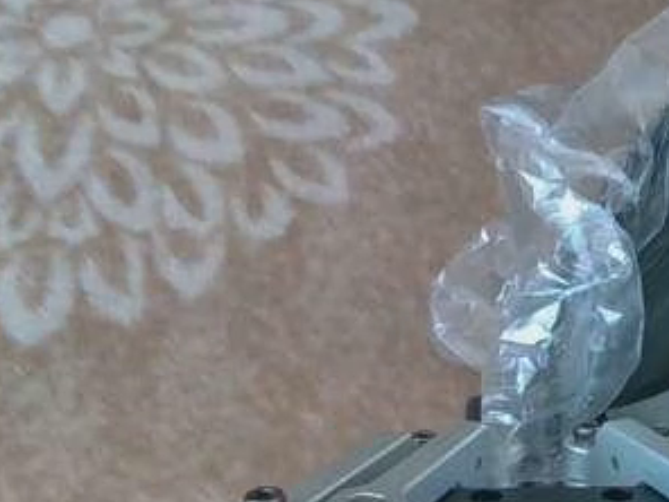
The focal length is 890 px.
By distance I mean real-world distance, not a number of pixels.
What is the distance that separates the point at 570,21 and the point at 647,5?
65 millimetres

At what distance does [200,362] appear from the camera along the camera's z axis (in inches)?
19.62

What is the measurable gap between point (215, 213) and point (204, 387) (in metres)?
0.11

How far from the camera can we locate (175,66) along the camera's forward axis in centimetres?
59.9

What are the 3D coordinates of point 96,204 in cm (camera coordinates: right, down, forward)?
(-13.6, -2.8, 54.9)

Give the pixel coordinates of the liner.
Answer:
[539,308]

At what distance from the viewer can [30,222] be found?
0.54 metres

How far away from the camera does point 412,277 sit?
520 millimetres

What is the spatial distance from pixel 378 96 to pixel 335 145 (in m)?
0.05

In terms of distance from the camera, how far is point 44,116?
1.906 feet

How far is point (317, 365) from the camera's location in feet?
1.62

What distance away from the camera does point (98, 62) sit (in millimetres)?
602

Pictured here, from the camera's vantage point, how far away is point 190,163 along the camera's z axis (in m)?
0.56

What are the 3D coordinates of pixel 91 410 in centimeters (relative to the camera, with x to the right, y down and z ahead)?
(-12.2, 8.1, 48.8)

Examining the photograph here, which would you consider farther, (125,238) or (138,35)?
(138,35)

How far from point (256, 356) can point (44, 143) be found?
194mm

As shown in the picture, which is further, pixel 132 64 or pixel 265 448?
pixel 132 64
